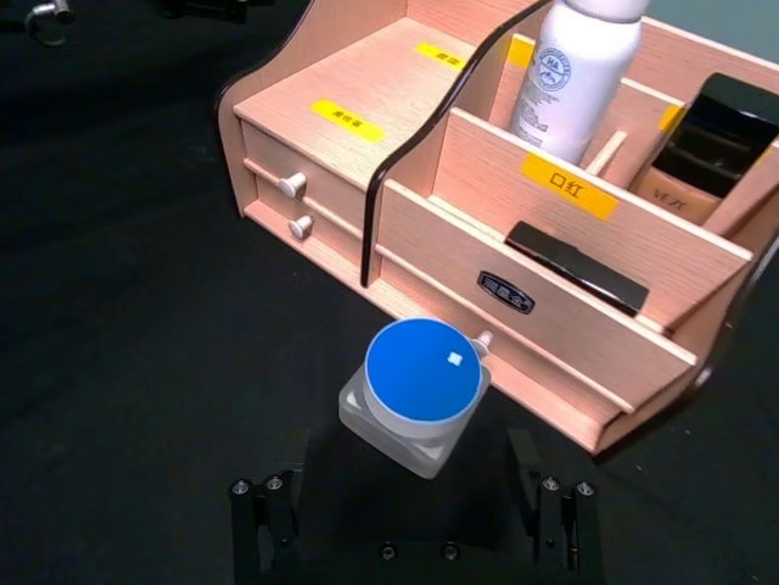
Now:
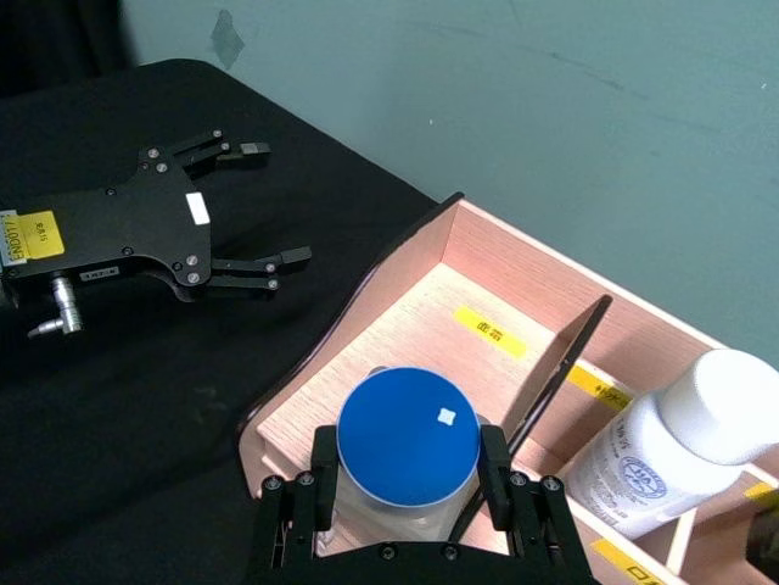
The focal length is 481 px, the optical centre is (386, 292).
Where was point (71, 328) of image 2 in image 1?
[60, 8]
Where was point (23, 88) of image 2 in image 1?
out of view
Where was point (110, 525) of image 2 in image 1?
[118, 230]
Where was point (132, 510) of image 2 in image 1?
[136, 221]
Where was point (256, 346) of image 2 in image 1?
hidden
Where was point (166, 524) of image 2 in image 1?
[166, 231]
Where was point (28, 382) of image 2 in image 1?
[40, 140]
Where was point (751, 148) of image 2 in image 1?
out of view
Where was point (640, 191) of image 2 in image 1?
out of view
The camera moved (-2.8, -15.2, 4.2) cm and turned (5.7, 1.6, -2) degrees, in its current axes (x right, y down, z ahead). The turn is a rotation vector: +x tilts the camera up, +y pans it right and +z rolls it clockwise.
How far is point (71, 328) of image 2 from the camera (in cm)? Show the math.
In image 1: (60, 8)
Lens distortion: small
Corrected for the turn = (60, 8) rotated by (-5.7, -1.6, 2) degrees = (67, 54)
Shift in y = 54 − 328 = -274 px
Pixels from centre = 54 − 292 = -238 px
Depth = (focal length × move down − pixels from centre × move ahead) / shift = (481 × (-15.2) − (-238) × 4.2) / (-274) = (-7311.2 − (-999.6)) / (-274) = -6311.6 / (-274) = 23.0 cm
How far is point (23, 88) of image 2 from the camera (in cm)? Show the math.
In image 1: out of view, so can't triangulate
Depth ≈ 74.6 cm
